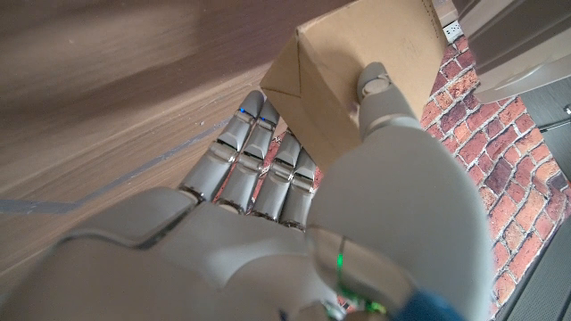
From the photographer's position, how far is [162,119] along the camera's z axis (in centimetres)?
20.6

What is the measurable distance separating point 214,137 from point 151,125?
0.123 meters

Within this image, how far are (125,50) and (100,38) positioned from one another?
0.014m

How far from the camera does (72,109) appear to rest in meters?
0.137

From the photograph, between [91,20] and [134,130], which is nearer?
[91,20]

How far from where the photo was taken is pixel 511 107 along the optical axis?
0.848 metres

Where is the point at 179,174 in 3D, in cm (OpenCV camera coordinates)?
(-20.1, 1.2, 36.6)

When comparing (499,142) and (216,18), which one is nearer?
(216,18)

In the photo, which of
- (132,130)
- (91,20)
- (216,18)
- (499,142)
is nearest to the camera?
(91,20)

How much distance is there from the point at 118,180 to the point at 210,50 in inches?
8.00

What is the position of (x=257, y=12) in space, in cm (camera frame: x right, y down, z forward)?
(-2.6, -11.9, 16.4)

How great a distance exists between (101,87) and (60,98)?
0.072ft

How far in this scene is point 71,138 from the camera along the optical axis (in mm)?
157

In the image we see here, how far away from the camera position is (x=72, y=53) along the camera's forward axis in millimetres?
110

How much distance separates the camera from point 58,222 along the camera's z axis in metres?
0.249

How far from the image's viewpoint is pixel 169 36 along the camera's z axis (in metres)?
0.136

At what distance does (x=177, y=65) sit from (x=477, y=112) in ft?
3.584

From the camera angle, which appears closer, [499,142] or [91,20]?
[91,20]

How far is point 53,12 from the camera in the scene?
9.3cm

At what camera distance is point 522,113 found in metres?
0.854

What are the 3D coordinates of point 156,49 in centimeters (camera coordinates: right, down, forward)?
(-9.2, -7.6, 13.8)

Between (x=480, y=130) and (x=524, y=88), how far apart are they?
0.748 m

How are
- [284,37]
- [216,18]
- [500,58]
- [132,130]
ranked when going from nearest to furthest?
1. [216,18]
2. [132,130]
3. [284,37]
4. [500,58]
